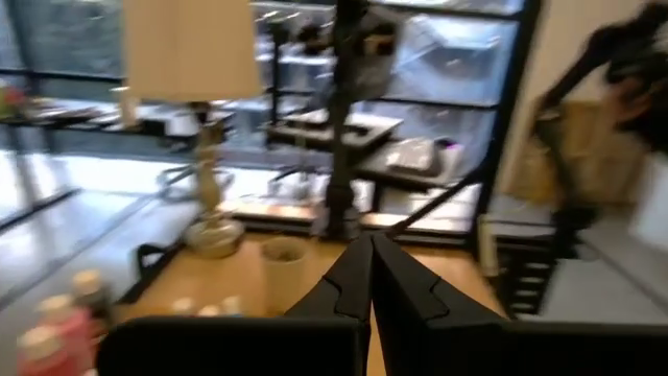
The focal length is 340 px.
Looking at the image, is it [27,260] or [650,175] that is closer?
[27,260]

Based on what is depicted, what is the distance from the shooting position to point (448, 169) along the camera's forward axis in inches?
50.47

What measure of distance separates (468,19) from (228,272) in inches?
135.59

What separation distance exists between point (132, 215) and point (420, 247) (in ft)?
8.101

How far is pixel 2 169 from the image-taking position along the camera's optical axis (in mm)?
2940

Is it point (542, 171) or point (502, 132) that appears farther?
point (542, 171)

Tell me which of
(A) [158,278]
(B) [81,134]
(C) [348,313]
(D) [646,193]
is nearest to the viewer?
(C) [348,313]

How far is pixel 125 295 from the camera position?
0.617 m

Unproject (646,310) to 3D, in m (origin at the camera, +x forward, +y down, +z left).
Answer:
(2.082, 0.743, -1.924)

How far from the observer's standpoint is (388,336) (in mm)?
80

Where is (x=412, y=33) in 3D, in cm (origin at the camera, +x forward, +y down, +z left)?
(332.1, -155.4, -74.7)

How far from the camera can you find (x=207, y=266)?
0.743 metres

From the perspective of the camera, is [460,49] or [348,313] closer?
[348,313]

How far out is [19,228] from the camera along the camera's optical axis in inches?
90.69

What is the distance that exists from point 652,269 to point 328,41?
124.79 inches

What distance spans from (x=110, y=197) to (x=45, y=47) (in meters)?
1.712

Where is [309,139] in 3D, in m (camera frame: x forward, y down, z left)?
(1.290, -0.198, 0.106)

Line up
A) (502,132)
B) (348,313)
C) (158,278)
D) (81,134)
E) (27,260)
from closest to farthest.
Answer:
(348,313), (158,278), (502,132), (27,260), (81,134)

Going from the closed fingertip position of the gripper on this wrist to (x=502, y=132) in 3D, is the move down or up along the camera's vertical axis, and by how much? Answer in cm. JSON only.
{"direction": "up", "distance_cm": 15.4}

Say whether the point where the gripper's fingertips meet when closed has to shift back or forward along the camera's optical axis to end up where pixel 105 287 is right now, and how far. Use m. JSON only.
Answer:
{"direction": "forward", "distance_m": 0.351}

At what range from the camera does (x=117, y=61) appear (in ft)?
10.650

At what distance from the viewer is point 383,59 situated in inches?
26.85

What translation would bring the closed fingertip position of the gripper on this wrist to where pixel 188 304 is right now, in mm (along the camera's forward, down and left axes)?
(388, 149, 231)

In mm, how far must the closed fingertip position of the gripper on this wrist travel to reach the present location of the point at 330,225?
774

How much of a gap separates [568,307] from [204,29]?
7.964 ft

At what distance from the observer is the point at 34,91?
10.834 feet

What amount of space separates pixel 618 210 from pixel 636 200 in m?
0.181
